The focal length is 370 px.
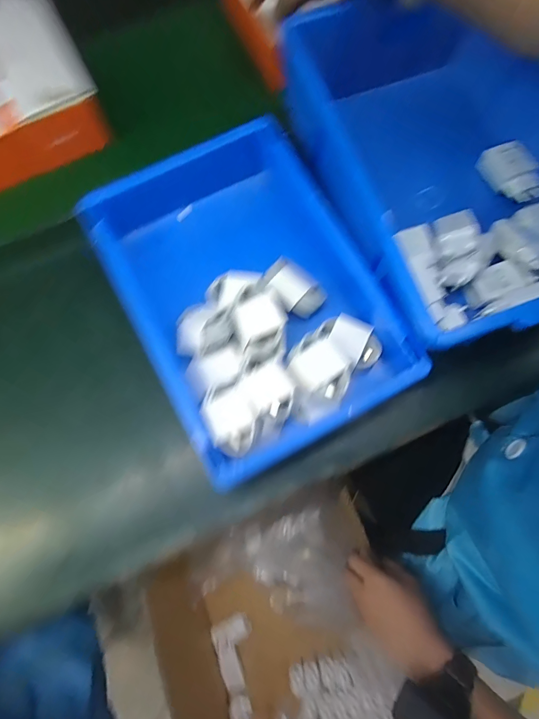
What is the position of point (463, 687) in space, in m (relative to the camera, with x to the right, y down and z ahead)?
(0.182, 0.307, 0.316)

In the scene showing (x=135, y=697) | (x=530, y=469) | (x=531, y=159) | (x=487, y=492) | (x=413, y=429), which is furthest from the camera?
(x=135, y=697)

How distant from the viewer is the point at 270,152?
403 mm

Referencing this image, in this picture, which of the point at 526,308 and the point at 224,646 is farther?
the point at 224,646

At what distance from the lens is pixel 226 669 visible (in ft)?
2.01

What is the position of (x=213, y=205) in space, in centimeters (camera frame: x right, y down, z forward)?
(-6.3, -17.3, 43.8)

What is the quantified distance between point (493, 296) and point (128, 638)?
3.415 feet

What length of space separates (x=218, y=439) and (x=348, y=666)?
0.57m

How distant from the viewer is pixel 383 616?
0.39 meters

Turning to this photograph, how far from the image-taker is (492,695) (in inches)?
12.38

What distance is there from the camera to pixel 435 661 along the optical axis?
33.5 cm

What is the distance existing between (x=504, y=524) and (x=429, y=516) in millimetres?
165

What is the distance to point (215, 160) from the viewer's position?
1.332 ft

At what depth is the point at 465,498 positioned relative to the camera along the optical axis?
0.36m

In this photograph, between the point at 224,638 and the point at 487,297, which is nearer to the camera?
the point at 487,297

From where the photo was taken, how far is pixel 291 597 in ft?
2.11

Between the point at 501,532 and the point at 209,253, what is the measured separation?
0.41 meters

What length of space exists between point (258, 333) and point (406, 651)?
1.179 ft

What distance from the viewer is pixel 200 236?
0.45 m

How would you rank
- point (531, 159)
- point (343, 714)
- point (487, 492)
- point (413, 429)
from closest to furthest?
point (487, 492)
point (413, 429)
point (531, 159)
point (343, 714)

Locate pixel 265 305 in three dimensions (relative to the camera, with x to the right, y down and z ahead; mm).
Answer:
(-3, -49, 352)

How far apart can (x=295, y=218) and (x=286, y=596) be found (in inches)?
24.94

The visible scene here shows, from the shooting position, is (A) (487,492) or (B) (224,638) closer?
(A) (487,492)
